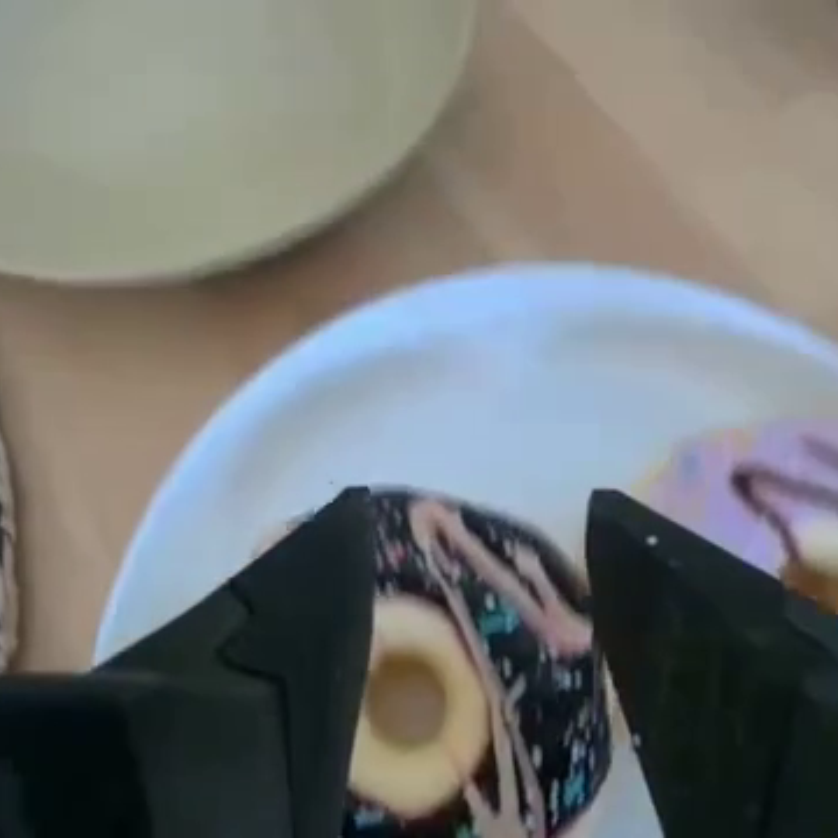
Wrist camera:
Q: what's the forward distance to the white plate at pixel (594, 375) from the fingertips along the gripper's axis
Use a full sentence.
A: Only counting the approach direction, the white plate at pixel (594, 375) is forward of the fingertip plane by 8.8 cm.
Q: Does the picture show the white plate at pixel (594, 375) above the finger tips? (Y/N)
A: Y.
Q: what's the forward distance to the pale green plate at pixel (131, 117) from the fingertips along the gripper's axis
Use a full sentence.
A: Only counting the approach direction, the pale green plate at pixel (131, 117) is forward of the fingertip plane by 16.7 cm.
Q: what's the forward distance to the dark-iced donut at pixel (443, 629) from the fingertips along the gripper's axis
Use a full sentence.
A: Only counting the approach direction, the dark-iced donut at pixel (443, 629) is forward of the fingertip plane by 2.5 cm.
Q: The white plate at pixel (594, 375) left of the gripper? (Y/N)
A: N.
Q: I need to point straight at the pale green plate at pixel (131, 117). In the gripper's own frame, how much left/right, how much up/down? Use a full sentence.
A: The sideways and vertical offset from the gripper's axis to the pale green plate at pixel (131, 117) is 9.9 cm to the left and 6.0 cm up.
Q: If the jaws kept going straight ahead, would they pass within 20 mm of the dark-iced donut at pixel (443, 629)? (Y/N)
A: N.
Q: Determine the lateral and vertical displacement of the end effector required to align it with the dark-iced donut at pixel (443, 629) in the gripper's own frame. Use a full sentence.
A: To center the dark-iced donut at pixel (443, 629) on the tool axis, the gripper moves 0.3 cm to the left and 3.3 cm down.
